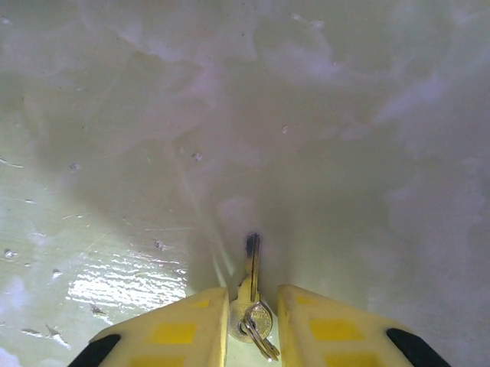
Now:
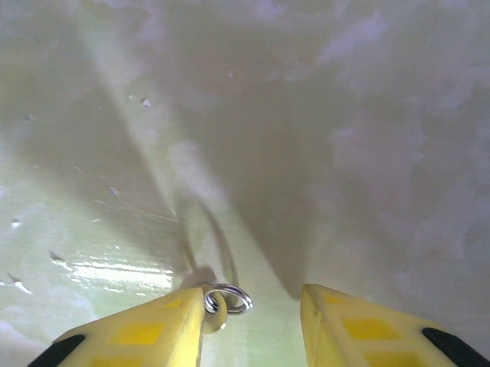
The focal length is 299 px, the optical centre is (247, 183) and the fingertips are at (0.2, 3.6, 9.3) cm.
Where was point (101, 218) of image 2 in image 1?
[145, 271]
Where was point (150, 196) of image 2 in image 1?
[197, 252]
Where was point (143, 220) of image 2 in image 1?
[189, 275]
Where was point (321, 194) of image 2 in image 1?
[375, 254]
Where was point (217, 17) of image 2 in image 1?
[271, 73]
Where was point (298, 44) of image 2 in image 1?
[355, 103]
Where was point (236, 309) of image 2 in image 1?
out of view
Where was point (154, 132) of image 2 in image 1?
[204, 187]
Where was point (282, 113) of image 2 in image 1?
[336, 172]
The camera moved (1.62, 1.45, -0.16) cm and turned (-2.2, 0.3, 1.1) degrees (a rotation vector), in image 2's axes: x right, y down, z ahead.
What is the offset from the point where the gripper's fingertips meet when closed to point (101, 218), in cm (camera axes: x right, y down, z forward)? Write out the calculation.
Same point in image 1: (145, 271)
Lens distortion: small
Corrected for the turn = (145, 271) rotated by (2.2, -0.3, -1.1) degrees = (146, 261)
Disparity in x = 146 - 101 = 45 px
Pixels from centre = 146 - 247 = -101 px
Depth = (focal length * move right - pixels from centre * move ahead) / disparity = (299 * 1.62 - (-101) * (-0.16)) / 45 = (484.38 - 16.16) / 45 = 468.22 / 45 = 10.4 cm
Right of the camera = (x - centre x) * depth / focal length = (101 - 247) * 10.4 / 299 = -5.1 cm
Down from the camera = (y - centre y) * depth / focal length = (218 - 183) * 10.4 / 299 = 1.2 cm
Offset = (right, down, depth) - fingertips = (-5.1, 1.2, 10.4) - (0.2, 3.6, 9.3) = (-5.3, -2.4, 1.1) cm
Between the fingers? no
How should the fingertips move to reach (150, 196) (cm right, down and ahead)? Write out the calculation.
Same point in image 1: (197, 252)
Lens distortion: small
Corrected for the turn = (197, 252) rotated by (2.2, -0.3, -1.1) degrees = (197, 241)
Disparity in x = 197 - 150 = 47 px
Pixels from centre = 197 - 247 = -50 px
Depth = (focal length * move right - pixels from centre * move ahead) / disparity = (299 * 1.62 - (-50) * (-0.16)) / 47 = (484.38 - 8) / 47 = 476.38 / 47 = 10.1 cm
Right of the camera = (x - centre x) * depth / focal length = (150 - 247) * 10.1 / 299 = -3.3 cm
Down from the camera = (y - centre y) * depth / focal length = (196 - 183) * 10.1 / 299 = 0.4 cm
Offset = (right, down, depth) - fingertips = (-3.3, 0.4, 10.1) - (0.2, 3.6, 9.3) = (-3.5, -3.2, 0.8) cm
Between the fingers? no
